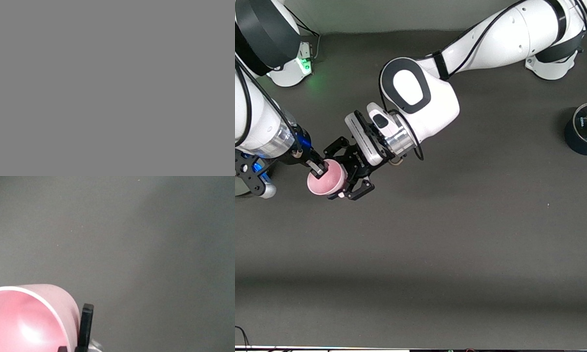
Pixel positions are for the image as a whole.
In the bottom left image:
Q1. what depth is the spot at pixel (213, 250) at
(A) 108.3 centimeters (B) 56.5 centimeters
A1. (B) 56.5 centimeters

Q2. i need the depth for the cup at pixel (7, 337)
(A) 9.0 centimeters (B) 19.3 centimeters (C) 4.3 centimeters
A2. (B) 19.3 centimeters

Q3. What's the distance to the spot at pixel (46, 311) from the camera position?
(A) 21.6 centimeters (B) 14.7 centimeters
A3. (A) 21.6 centimeters

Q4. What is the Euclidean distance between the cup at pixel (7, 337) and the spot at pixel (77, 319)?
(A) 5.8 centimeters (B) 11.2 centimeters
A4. (A) 5.8 centimeters

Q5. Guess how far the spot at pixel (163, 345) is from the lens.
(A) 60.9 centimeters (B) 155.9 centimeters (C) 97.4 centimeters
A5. (A) 60.9 centimeters

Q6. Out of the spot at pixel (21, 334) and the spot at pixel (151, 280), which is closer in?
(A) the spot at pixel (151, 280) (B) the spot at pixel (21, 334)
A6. (B) the spot at pixel (21, 334)

